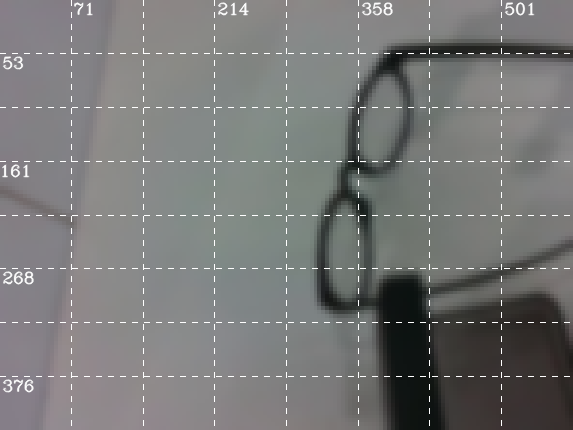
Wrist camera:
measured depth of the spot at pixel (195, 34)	48.0 cm.
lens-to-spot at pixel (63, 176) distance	46.5 cm.
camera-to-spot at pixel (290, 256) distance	34.6 cm.
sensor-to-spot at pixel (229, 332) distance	34.7 cm.
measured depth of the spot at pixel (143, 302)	39.9 cm.
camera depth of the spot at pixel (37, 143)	45.2 cm.
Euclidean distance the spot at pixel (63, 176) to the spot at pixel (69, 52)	12.7 cm.
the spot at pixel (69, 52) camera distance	51.1 cm.
